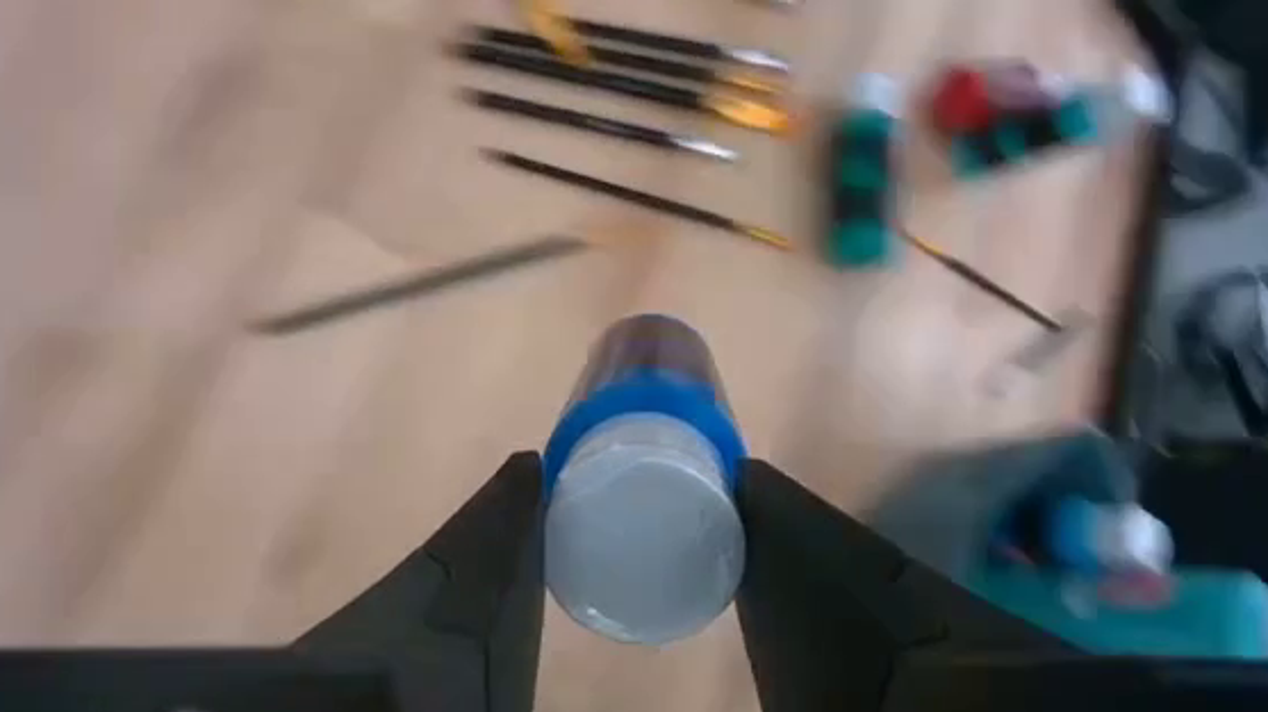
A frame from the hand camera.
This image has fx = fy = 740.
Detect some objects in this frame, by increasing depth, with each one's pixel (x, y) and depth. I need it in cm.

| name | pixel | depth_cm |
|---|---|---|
| black paintbrush | [504, 103] | 30.0 |
| black paintbrush | [677, 44] | 34.7 |
| black paintbrush | [688, 71] | 35.0 |
| black paintbrush | [759, 114] | 37.1 |
| red bottle | [966, 101] | 42.6 |

